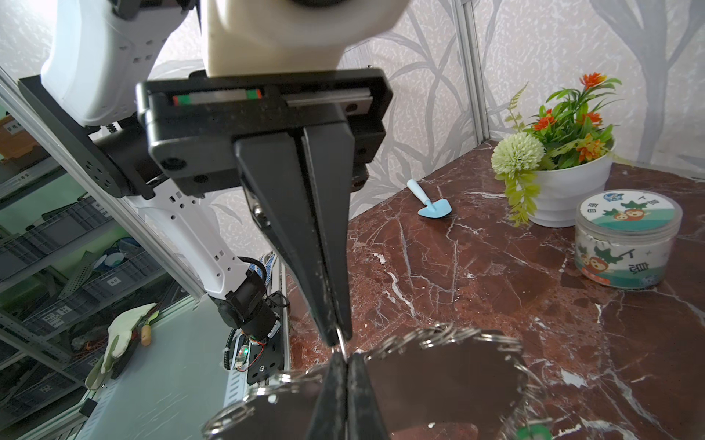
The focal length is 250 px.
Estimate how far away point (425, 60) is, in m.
0.701
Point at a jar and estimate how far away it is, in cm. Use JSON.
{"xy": [627, 244], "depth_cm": 28.1}
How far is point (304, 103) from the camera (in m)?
0.103
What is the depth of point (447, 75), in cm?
73.0
